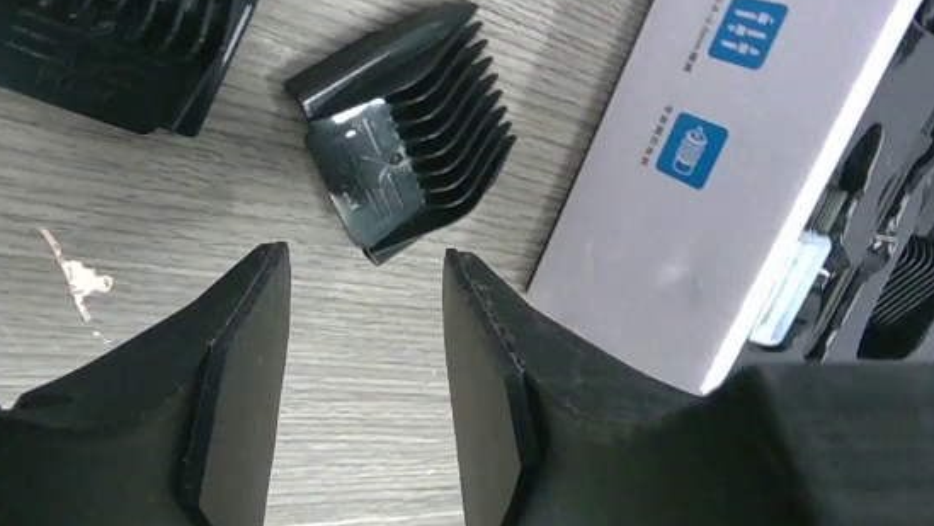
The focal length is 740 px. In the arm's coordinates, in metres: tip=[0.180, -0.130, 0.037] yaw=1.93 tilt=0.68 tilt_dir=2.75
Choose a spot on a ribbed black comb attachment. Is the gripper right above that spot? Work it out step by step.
Ribbed black comb attachment: at (92, 0)
Spot straight below the gripper: (305, 216)
Gap right in the image ≈ -0.042 m
Gap up in the image ≈ 0.054 m
Image right, in the arm's axes = (cos(yaw), sin(yaw)) = (cos(1.93), sin(1.93)) = (-0.352, 0.936)
Image up, in the arm's axes = (-sin(yaw), cos(yaw)) = (-0.936, -0.352)
Move = gap right × image right + gap up × image up = -0.042 × (-0.352, 0.936) + 0.054 × (-0.936, -0.352) = (-0.036, -0.058) m
Target = tip + move = (0.180, -0.130) + (-0.036, -0.058) = (0.144, -0.188) m
Distance to move = √((-0.036)² + (-0.058)²) = 0.068 m
Lined up (within 0.02 m)? 0.068 ≥ 0.02, so no
